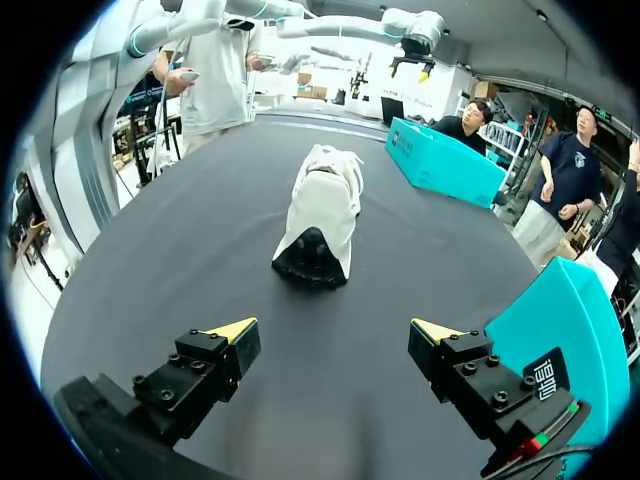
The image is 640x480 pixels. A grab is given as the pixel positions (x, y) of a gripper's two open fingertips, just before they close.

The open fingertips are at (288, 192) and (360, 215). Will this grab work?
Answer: Yes

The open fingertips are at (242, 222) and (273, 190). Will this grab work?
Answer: No

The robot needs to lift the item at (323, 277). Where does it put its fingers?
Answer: [[273, 204], [364, 206]]

